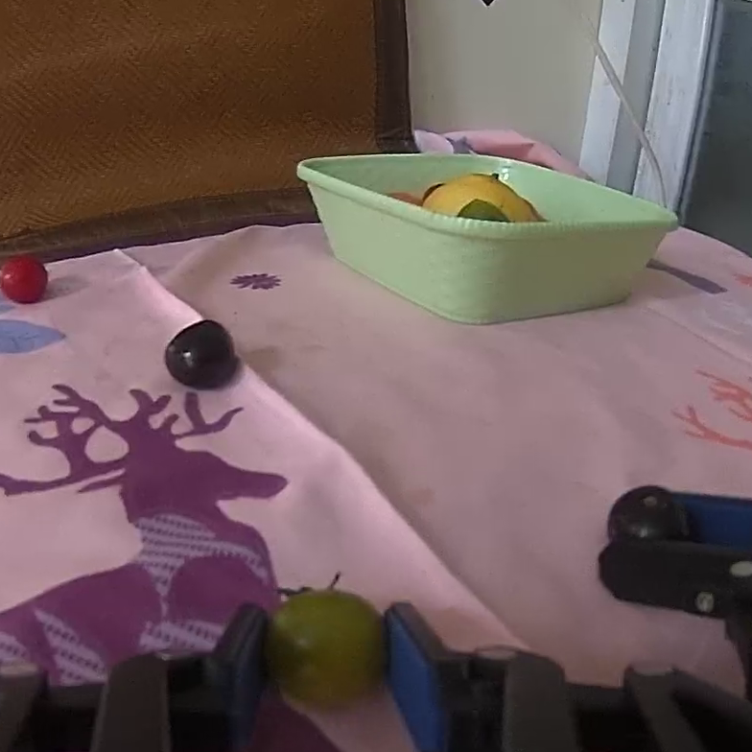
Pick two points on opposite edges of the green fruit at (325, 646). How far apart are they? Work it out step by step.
Real size ≈ 2.6 cm
Endpoints: (321, 589), (330, 709)
Size in the image = sqrt((330 - 321)^2 + (709 - 589)^2) = 120 px
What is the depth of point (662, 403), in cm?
28.1
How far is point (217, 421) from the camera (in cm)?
24.6
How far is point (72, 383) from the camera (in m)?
0.262
